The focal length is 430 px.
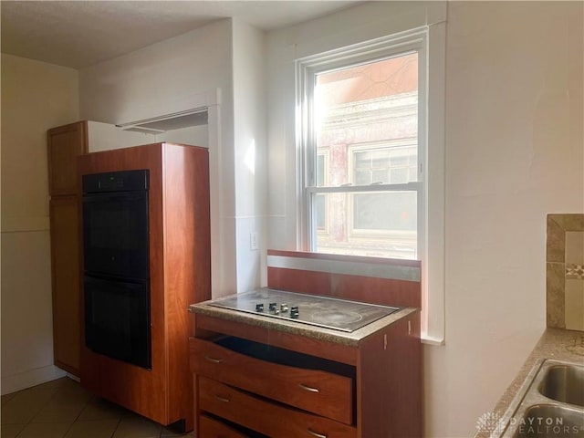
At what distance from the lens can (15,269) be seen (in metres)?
3.15

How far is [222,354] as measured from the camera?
6.77 ft

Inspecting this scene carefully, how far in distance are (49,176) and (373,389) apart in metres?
2.92

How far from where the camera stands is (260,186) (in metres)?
2.65

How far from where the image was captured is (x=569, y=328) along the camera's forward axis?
68.6 inches

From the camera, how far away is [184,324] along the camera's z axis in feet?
8.17

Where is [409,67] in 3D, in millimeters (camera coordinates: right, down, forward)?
(610, -791, 2219)

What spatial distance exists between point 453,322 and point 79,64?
10.6 feet

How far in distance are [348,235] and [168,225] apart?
1.02 m

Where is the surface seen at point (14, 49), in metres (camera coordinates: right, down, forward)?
(-1.95, -1.19, 2.98)

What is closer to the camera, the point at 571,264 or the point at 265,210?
the point at 571,264

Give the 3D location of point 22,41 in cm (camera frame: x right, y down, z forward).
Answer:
(-179, -118, 282)

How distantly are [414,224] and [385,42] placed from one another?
3.18 feet

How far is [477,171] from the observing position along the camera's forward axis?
194 centimetres

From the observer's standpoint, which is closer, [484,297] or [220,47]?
[484,297]

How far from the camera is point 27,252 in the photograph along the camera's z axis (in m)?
3.22

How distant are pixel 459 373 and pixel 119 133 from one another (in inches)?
109

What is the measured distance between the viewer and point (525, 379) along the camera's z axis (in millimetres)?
1254

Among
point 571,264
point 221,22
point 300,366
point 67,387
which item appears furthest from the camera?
point 67,387

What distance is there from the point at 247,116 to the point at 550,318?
1.87m

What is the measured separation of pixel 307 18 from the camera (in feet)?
8.07

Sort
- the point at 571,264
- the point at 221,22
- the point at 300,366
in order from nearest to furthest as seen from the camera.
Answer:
1. the point at 571,264
2. the point at 300,366
3. the point at 221,22
